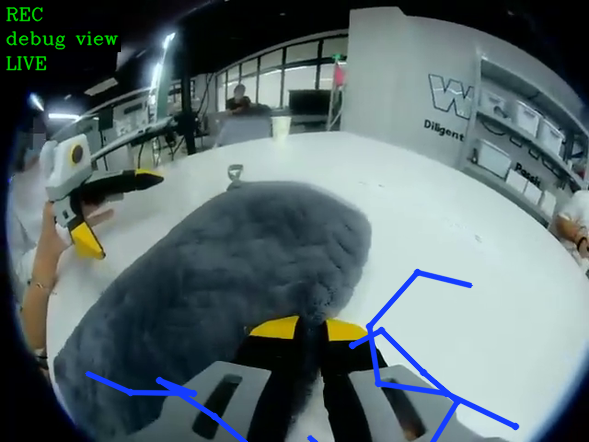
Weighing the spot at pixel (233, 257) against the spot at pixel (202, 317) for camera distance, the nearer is the spot at pixel (202, 317).
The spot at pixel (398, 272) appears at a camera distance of 174mm.
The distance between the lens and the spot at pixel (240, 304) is 115mm.
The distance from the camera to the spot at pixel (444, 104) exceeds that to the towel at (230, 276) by 1353mm.
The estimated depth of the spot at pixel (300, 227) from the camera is 152mm.
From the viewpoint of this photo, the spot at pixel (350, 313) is 138mm away.
